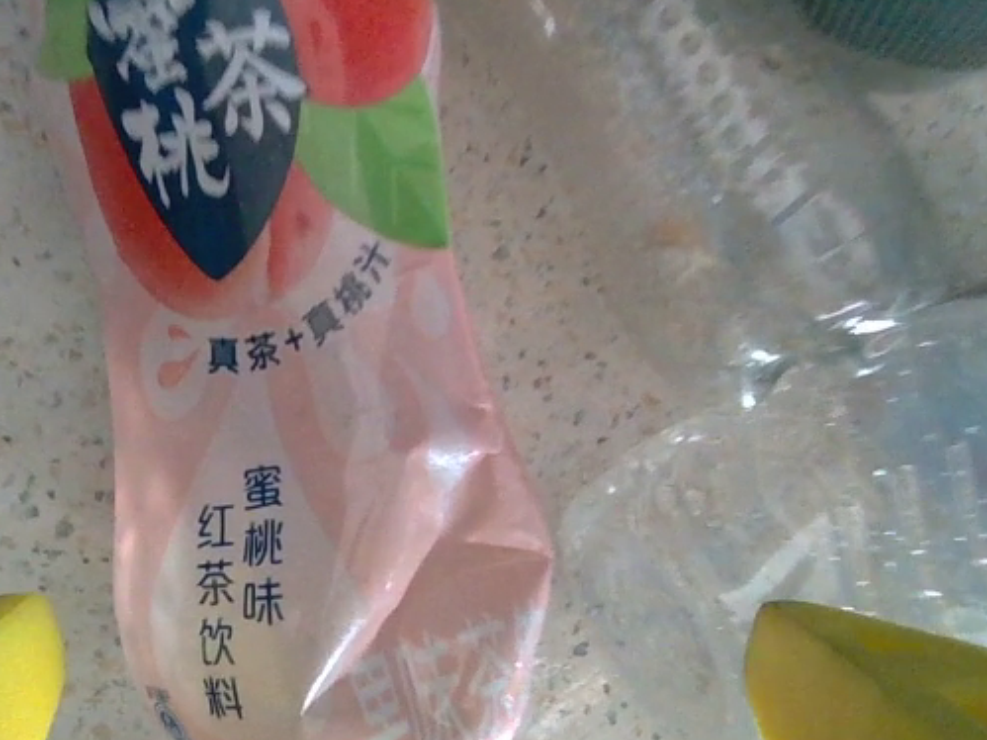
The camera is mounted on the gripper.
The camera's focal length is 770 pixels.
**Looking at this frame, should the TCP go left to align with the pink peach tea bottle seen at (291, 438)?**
yes

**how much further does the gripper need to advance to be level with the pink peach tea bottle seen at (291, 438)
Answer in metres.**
Close to 0.021 m.

